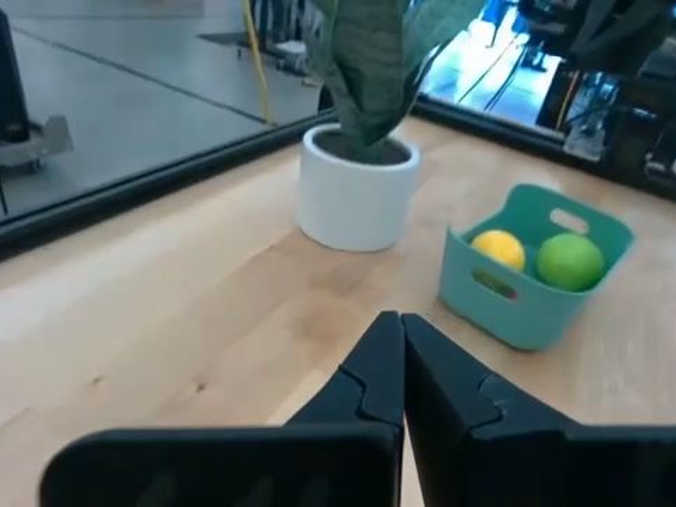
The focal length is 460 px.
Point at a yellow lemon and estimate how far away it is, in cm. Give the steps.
Location: (495, 241)
Edges: (480, 235), (524, 257)
Span in pixels = sqrt((524 - 480)^2 + (257 - 235)^2) = 49 px
True span ≈ 3.6 cm
Depth = focal length * true span / span in pixels = 460 * 3.6 / 49 = 33.8 cm
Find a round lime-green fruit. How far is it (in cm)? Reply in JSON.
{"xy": [571, 258], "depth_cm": 35.2}
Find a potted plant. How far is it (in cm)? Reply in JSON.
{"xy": [376, 40], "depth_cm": 27.7}
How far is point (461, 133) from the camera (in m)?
0.698
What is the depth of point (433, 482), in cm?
7.8
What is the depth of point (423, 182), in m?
0.513
